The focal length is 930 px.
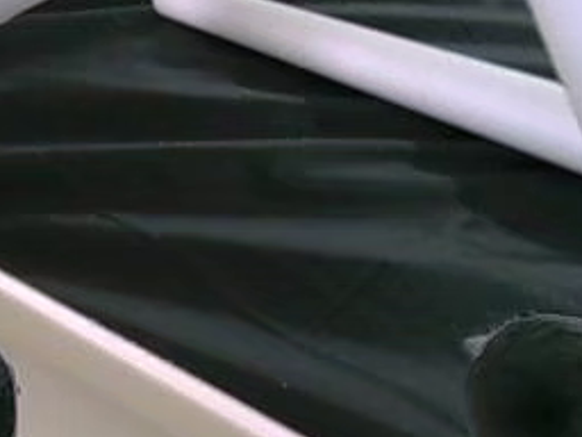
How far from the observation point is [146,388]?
0.920 feet

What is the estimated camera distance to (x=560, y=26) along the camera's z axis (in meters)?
0.092

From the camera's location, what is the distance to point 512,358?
3.67 inches

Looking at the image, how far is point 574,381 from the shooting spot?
8.3 centimetres

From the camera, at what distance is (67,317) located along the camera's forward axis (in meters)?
0.292
